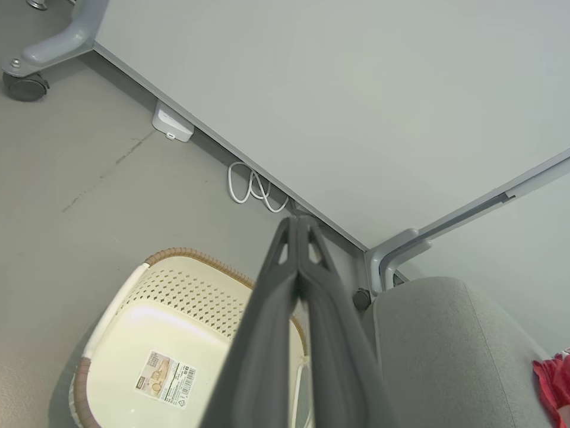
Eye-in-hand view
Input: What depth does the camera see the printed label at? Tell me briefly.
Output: The distance from the camera to the printed label is 0.433 m.
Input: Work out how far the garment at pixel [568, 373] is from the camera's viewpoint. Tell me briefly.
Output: From where the picture was taken, the garment at pixel [568, 373] is about 0.479 m away.
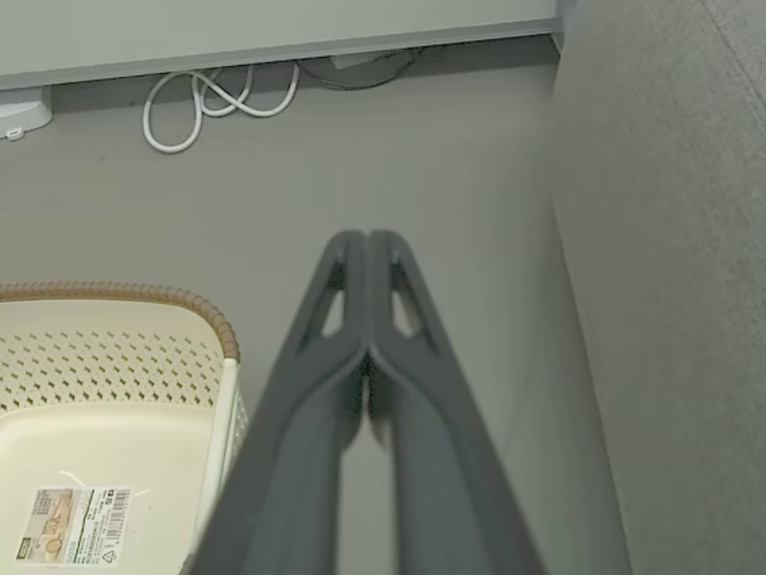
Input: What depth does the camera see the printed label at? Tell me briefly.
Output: The distance from the camera to the printed label is 0.492 m.
